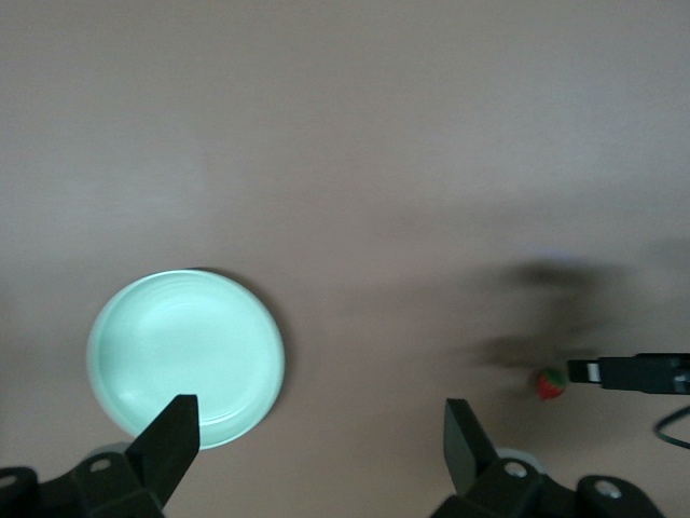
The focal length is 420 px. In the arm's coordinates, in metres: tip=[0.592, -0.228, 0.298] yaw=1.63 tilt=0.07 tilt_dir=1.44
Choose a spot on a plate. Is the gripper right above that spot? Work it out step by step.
Plate: pixel (183, 331)
Going straight down, the gripper lands at: (320, 292)
Gap right in the picture ≈ -0.152 m
Gap up in the picture ≈ -0.038 m
Picture right, in the arm's axes = (cos(yaw), sin(yaw)) = (cos(1.63), sin(1.63)) = (-0.059, 0.998)
Picture up, in the arm's axes = (-sin(yaw), cos(yaw)) = (-0.998, -0.059)
Move = gap right × picture right + gap up × picture up = -0.152 × (-0.059, 0.998) + (-0.038) × (-0.998, -0.059) = (0.047, -0.149) m
Target = tip + move = (0.592, -0.228) + (0.047, -0.149) = (0.639, -0.377) m
Length of the move = √(0.047² + (-0.149)²) = 0.156 m
Lined up (within 0.02 m)? 0.156 ≥ 0.02, so no
